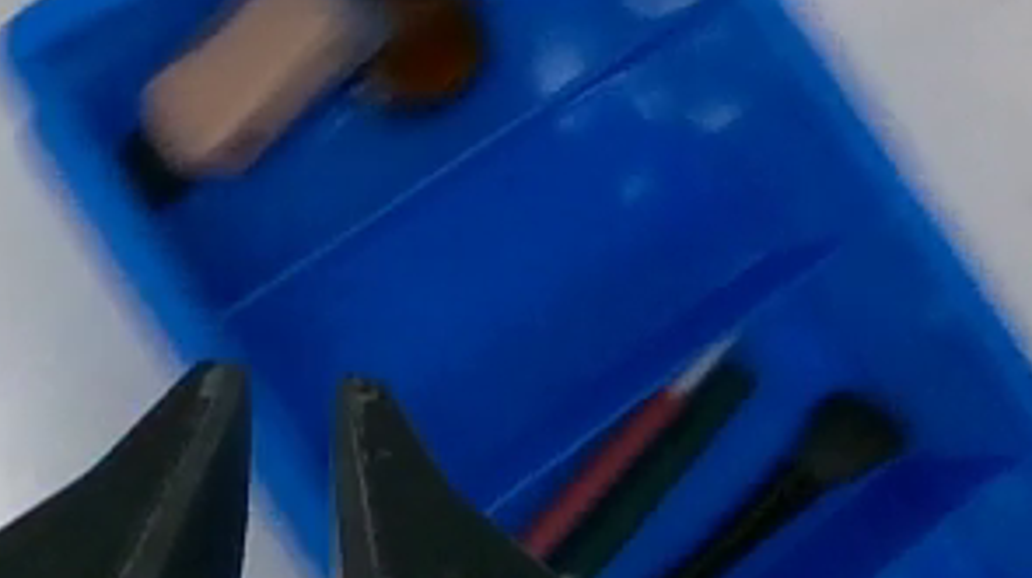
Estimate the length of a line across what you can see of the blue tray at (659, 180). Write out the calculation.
True size: about 19.4 cm
Edge pixels: (292, 528), (873, 137)
Apparent size = sqrt((873 - 292)^2 + (528 - 137)^2) = 700 px
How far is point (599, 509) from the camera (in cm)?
42.2
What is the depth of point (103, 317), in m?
0.419
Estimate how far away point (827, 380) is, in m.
0.450
